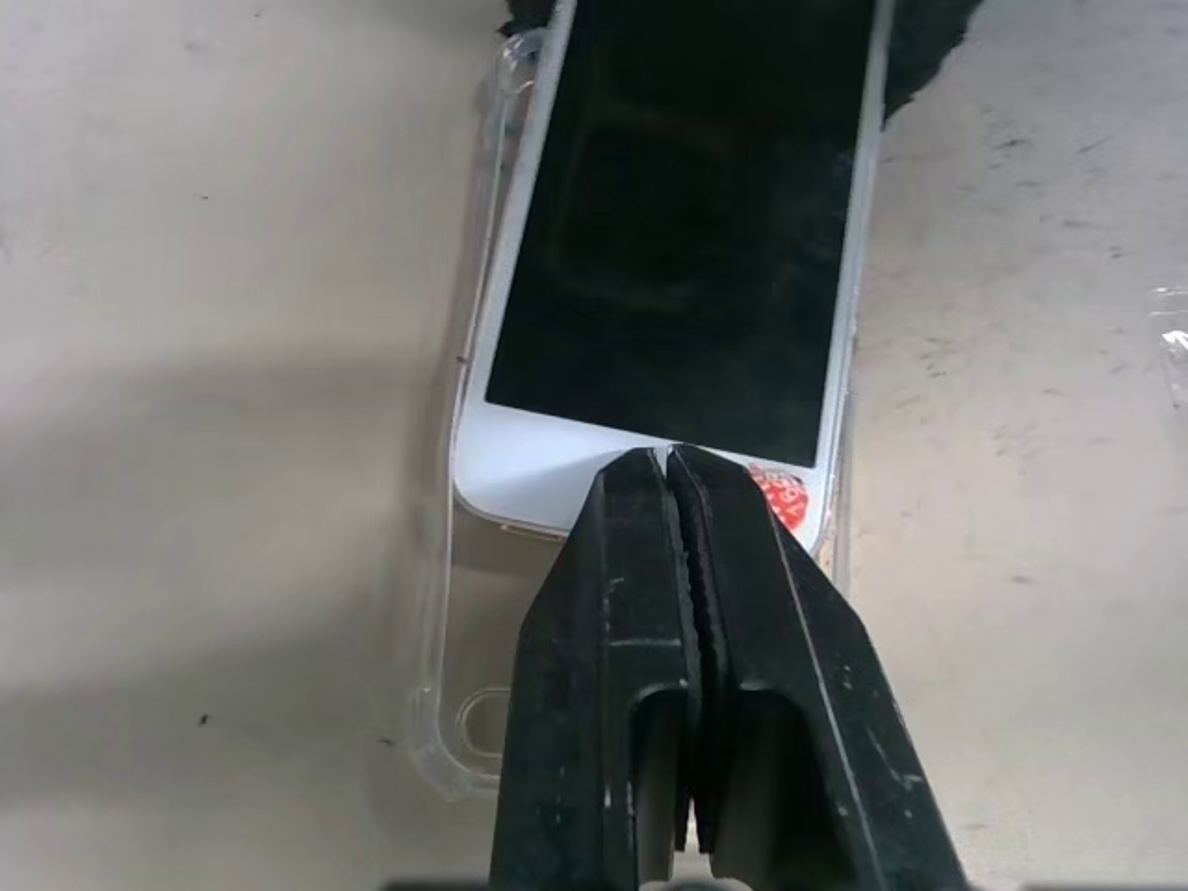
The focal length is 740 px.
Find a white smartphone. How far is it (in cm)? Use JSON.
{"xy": [671, 301], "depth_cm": 11.0}
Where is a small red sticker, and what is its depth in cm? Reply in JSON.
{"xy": [786, 492], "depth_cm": 10.5}
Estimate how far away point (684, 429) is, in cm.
10.6
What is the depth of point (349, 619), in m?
0.10
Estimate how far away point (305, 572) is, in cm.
10.2
